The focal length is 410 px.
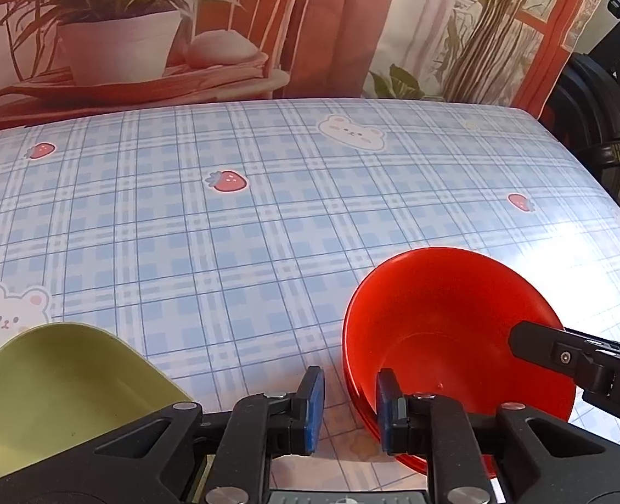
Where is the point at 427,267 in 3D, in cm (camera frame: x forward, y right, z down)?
(19.6, 5.8, 0.7)

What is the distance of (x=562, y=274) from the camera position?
1.030 ft

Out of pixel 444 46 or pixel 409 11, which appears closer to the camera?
pixel 409 11

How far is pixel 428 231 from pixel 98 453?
28.9 centimetres

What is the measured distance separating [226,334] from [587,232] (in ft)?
1.219

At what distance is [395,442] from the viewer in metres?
0.097

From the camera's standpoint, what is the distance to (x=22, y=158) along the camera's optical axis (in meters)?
0.298

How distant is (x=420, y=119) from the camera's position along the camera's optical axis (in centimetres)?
43.2

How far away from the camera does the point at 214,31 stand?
0.429 meters

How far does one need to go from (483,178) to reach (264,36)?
0.312 metres

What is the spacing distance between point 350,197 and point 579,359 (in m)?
0.221

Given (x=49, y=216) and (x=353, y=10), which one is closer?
(x=49, y=216)

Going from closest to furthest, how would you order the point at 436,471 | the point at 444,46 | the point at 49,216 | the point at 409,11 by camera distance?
the point at 436,471, the point at 49,216, the point at 409,11, the point at 444,46

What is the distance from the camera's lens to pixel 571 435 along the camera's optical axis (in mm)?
68

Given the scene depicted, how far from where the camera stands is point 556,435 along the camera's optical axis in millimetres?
71

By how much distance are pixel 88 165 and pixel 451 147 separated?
348mm

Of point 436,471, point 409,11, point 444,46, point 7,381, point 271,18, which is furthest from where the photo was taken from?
point 444,46

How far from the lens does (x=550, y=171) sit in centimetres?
42.2

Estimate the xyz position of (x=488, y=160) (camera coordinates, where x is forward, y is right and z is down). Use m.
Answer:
(0.402, 0.188, -0.100)

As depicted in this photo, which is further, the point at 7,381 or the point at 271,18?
the point at 271,18

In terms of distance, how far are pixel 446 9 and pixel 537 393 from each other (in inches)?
20.64

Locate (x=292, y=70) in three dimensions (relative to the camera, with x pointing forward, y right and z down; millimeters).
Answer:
(518, -28, -246)

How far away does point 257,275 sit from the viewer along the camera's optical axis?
10.35 inches
